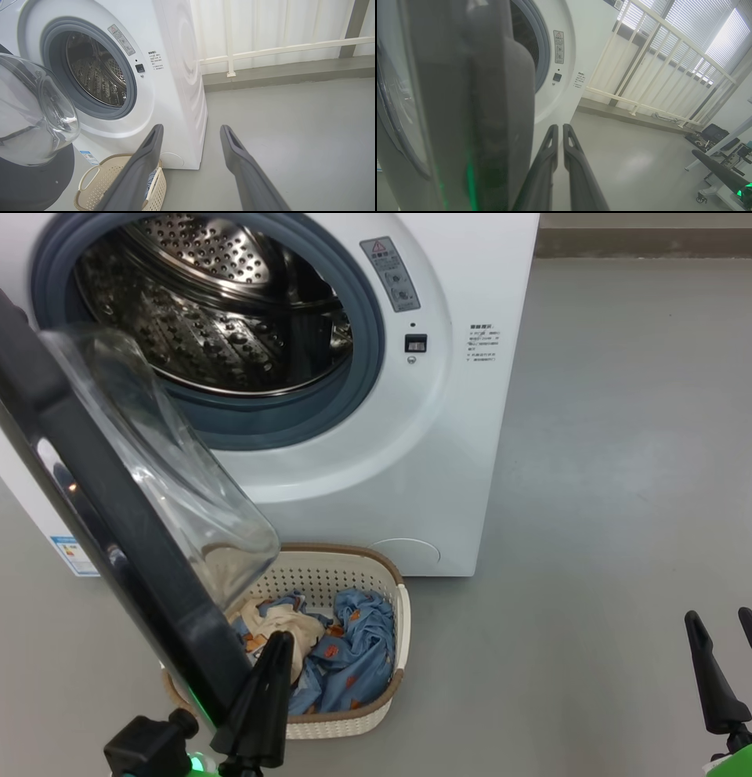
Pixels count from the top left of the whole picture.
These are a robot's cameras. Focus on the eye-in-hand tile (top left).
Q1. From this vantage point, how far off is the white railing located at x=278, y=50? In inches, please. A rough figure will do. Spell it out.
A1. Forty-three inches.

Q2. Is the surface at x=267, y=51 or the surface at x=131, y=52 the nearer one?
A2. The surface at x=131, y=52.

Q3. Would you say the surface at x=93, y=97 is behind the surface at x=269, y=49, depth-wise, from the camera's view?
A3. No.

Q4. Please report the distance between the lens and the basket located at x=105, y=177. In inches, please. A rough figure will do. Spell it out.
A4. Twenty-four inches.

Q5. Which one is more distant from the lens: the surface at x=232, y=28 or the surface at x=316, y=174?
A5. The surface at x=232, y=28.

